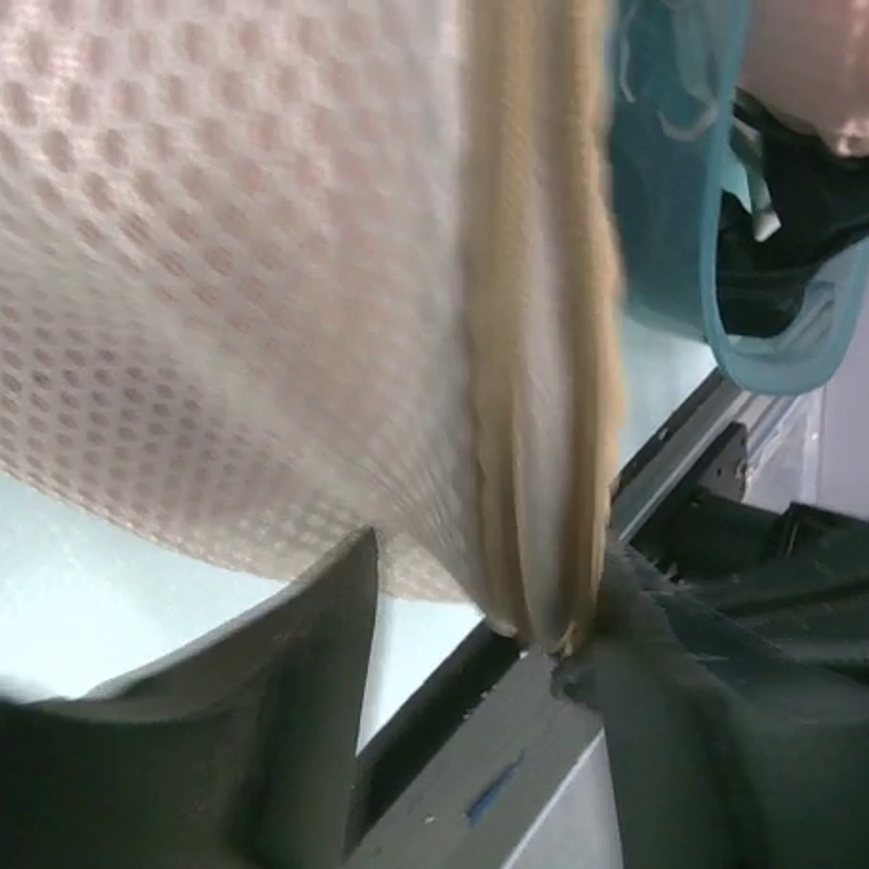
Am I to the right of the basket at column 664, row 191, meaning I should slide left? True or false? False
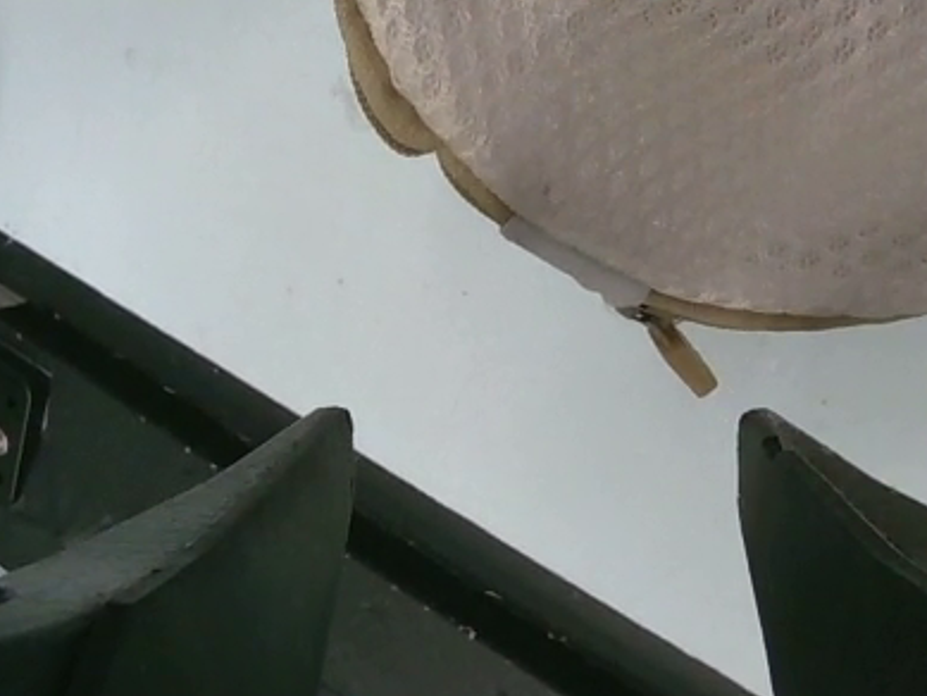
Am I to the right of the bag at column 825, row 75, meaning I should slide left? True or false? False
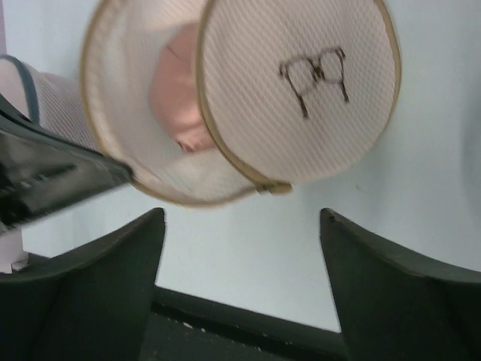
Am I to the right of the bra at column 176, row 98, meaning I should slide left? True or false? True
